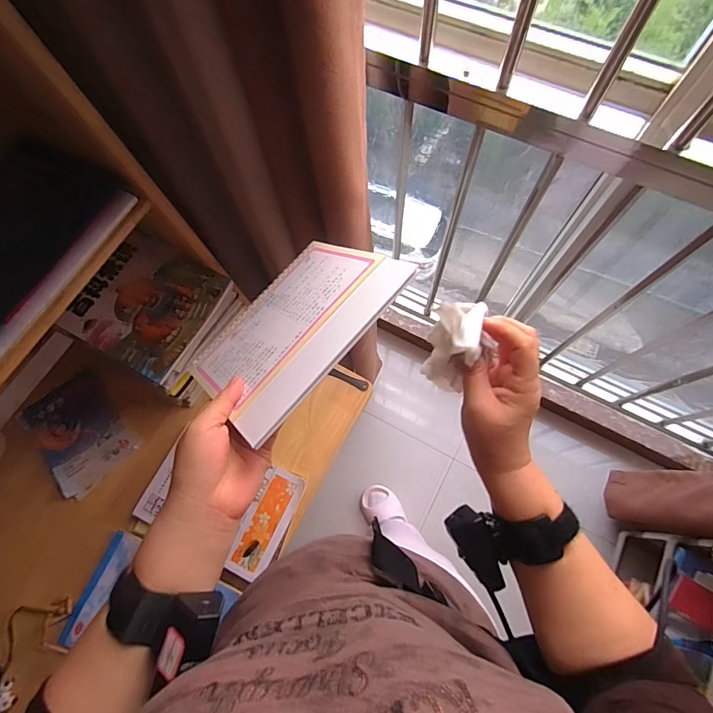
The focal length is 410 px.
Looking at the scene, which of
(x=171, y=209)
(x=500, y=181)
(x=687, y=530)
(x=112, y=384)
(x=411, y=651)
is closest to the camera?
(x=411, y=651)

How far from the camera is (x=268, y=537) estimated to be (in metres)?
0.704

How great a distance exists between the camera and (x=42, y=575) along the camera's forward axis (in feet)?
2.352

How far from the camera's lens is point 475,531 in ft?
1.180

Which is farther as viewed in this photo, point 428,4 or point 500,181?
point 500,181

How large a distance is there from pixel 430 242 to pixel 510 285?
293 millimetres

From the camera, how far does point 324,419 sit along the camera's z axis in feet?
2.588

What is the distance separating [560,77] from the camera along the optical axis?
0.592m

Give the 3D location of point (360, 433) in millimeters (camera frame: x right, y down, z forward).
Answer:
(14, 264, 1392)

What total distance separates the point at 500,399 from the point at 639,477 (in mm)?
1121

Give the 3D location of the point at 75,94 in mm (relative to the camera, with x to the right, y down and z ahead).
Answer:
(-310, -288, 448)

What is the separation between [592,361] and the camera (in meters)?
1.290

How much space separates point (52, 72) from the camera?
42.4cm

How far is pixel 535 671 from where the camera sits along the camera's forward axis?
0.340m

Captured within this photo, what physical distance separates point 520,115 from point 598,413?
958 mm

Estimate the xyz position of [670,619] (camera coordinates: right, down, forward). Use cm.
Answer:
(76.7, 64.4, 99.5)

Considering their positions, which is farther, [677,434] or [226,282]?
[677,434]

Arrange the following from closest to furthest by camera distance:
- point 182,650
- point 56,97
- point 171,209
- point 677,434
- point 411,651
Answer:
point 411,651 < point 182,650 < point 56,97 < point 171,209 < point 677,434

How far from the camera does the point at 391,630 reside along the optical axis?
0.252 m

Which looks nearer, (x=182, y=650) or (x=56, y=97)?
(x=182, y=650)

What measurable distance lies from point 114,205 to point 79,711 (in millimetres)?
530

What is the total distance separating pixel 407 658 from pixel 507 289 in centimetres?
114.3

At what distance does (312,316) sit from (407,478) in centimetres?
108.7
